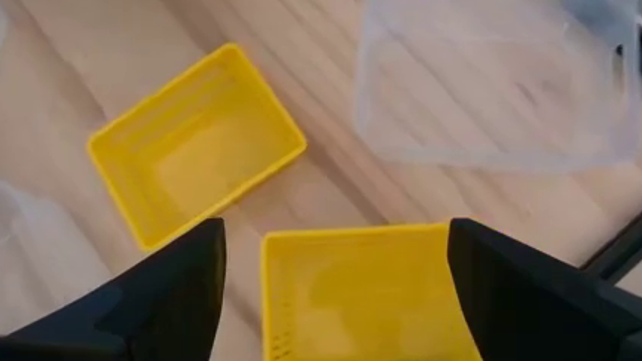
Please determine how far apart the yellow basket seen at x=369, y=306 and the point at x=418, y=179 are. Just about 11.5 cm.
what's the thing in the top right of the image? a clear plastic container
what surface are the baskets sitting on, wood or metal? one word Wood
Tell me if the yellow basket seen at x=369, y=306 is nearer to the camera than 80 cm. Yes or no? Yes.
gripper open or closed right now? The gripper is open.
